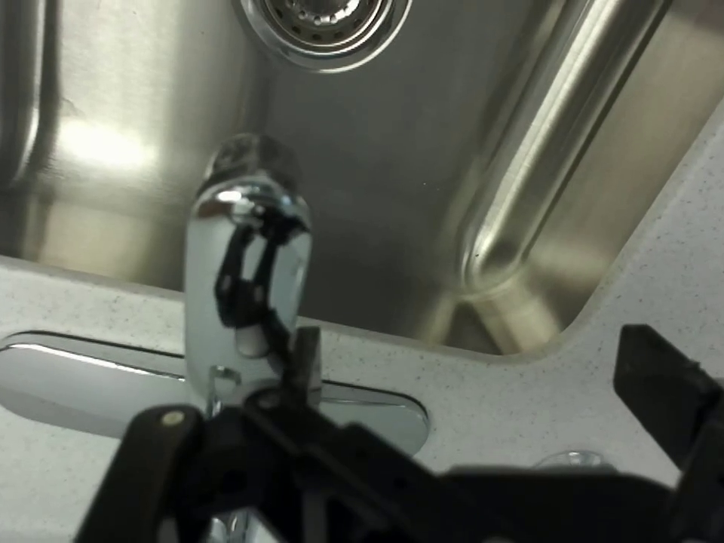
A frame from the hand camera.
Prompt: Looking at this photo, would you say the spot at [191, 95] is nearer to the camera than the spot at [698, 181]?
Response: no

Prompt: Looking at this photo, would you say the sink at [394, 197] is nearer to the camera than the spot at [615, 347]?
Response: no

Prompt: Looking at this photo, would you say the spot at [595, 169] is nearer to the camera than the spot at [136, 523]?
Response: no

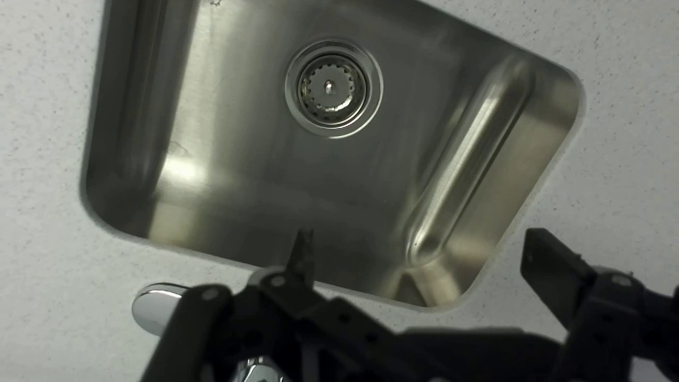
Prompt: Looking at this photo, would you say the spot at [307, 165] is nearer to the camera than the spot at [299, 299]?
Response: no

Prompt: Looking at this photo, would you say the spot at [55, 337] is nearer to the camera than the sink at [239, 159]?
Response: yes

Prompt: Looking at this photo, would you say the spot at [144, 241] is nearer to the camera than the spot at [181, 214]?
Response: yes

